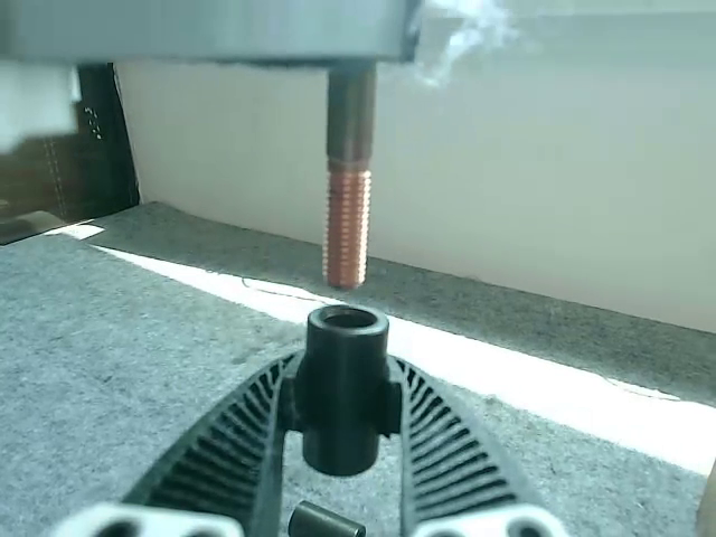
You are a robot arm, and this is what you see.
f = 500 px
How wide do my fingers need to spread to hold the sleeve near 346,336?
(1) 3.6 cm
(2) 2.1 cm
(2)
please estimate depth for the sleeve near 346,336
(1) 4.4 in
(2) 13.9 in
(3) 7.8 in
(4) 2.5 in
(1)
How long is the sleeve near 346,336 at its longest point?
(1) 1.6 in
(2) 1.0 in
(1)
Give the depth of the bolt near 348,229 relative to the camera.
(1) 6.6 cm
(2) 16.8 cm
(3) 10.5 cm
(3)
